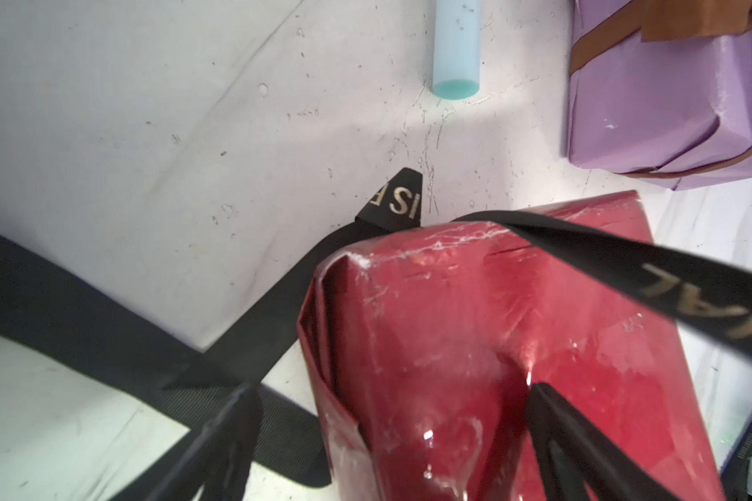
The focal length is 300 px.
### The small lilac box seen at (x=671, y=97), relative to the gripper: left side or right side?
right

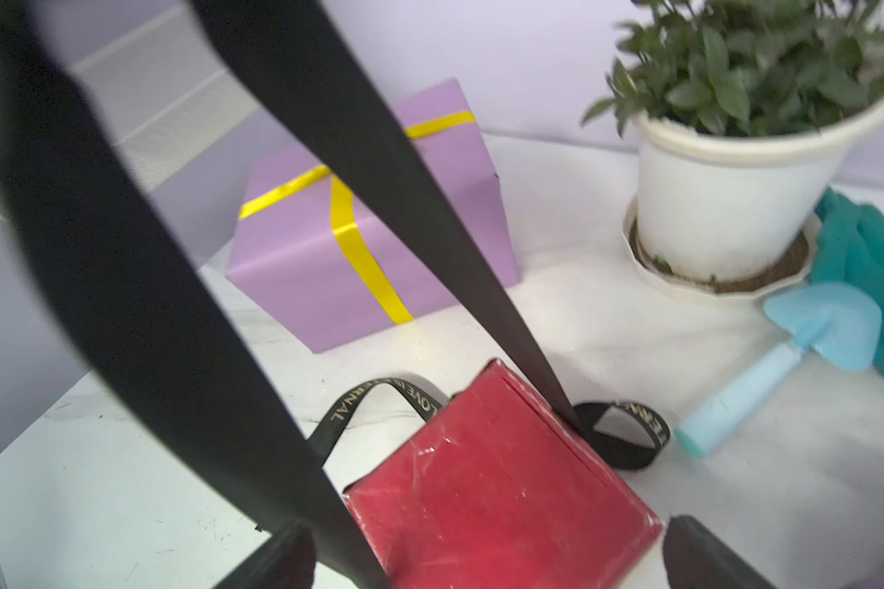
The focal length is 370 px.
### The large lilac box seen at (x=373, y=242), relative to the gripper: left side or right side?
left

